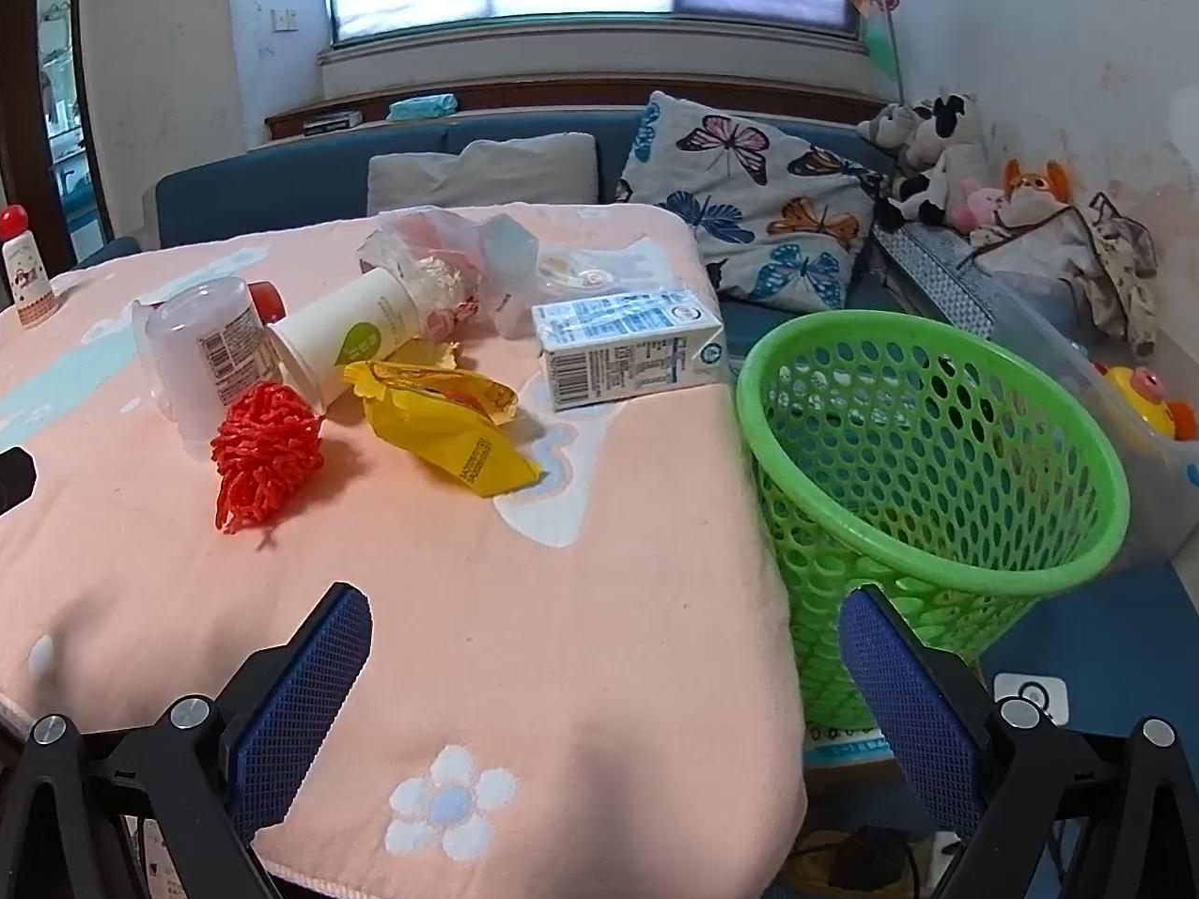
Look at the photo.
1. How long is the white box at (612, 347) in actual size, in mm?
106 millimeters.
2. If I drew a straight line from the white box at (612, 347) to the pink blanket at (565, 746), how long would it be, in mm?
I get 212 millimeters.
